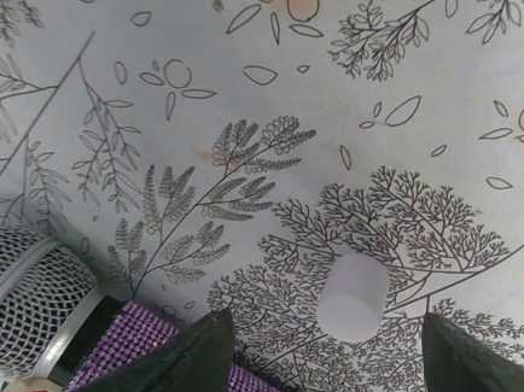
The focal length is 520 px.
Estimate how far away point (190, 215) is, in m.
0.172
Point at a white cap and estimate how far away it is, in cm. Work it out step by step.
Pixel: (351, 302)
Endpoints: (323, 289), (384, 307)
Size in the image = sqrt((384 - 323)^2 + (307 - 289)^2) = 64 px
Real size: about 2.1 cm
Depth = focal length * real size / size in the image = 520 * 2.1 / 64 = 17.1 cm
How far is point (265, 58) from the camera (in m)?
0.133
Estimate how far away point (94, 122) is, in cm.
15.8
